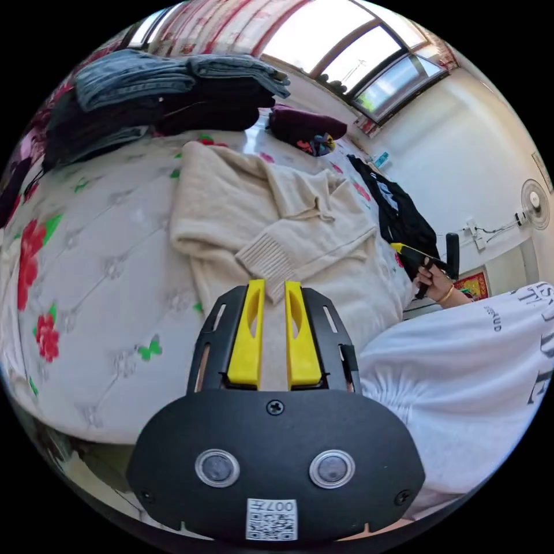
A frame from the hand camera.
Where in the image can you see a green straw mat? I can't spot any green straw mat.
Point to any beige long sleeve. (288, 225)
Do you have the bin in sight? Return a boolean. false
